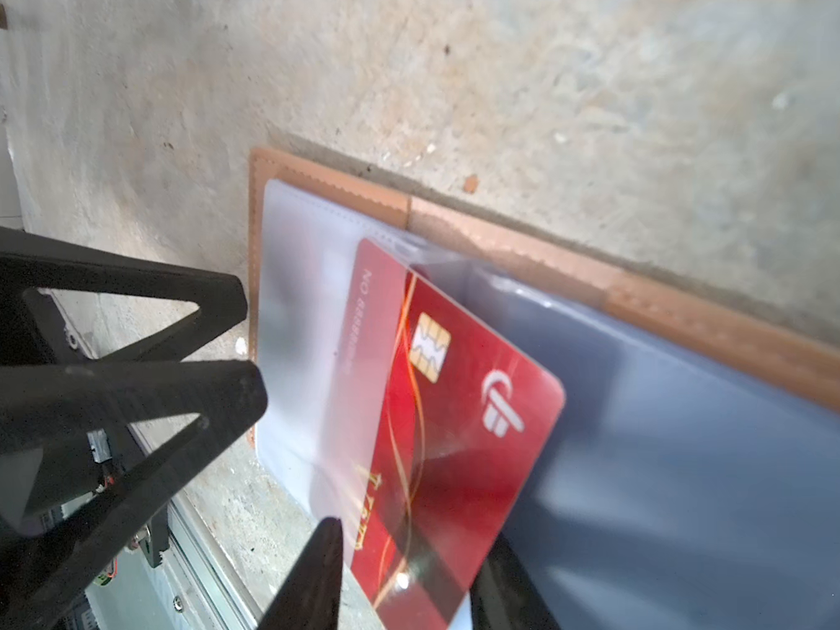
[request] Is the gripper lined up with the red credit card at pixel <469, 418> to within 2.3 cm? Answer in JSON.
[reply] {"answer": false}
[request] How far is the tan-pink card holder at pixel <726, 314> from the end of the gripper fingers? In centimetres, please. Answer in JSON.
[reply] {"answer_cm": 7.7}
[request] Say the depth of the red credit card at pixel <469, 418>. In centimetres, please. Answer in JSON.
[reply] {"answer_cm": 8.2}
